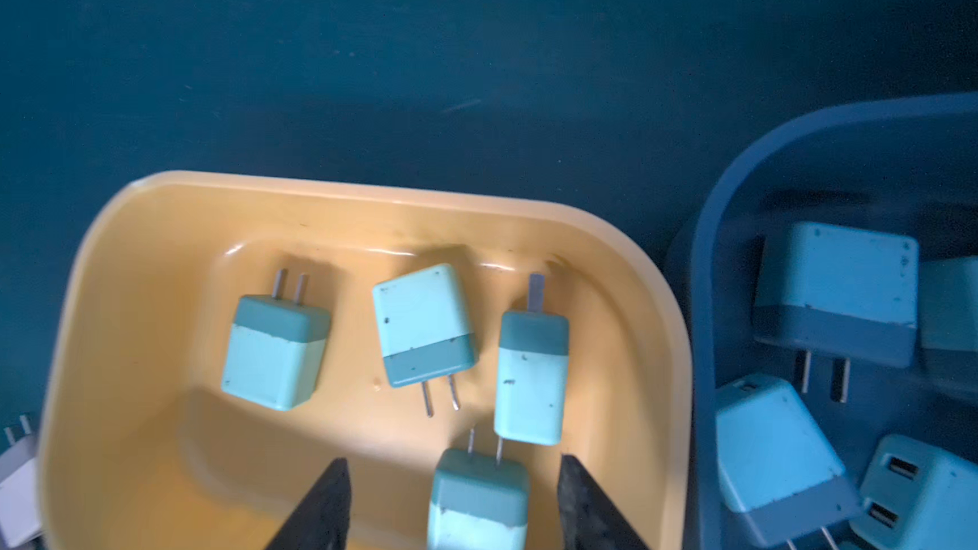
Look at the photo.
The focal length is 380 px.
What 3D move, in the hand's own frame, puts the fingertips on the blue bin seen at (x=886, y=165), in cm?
Go 15.9 centimeters right, 5.7 centimeters up and 8.3 centimeters forward.
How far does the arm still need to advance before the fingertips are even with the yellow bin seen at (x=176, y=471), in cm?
Estimated 7.3 centimeters.
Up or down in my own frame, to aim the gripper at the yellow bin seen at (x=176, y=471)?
Go down.
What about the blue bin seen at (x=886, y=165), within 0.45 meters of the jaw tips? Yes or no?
yes
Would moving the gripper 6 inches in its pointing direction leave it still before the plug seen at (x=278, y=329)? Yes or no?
no
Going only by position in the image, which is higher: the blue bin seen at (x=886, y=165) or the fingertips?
In the image, the blue bin seen at (x=886, y=165) appears higher than the fingertips.
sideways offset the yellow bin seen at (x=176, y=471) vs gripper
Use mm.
148 millimeters left.
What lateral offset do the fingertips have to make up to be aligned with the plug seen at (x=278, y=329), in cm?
Should be 8.6 centimeters left.
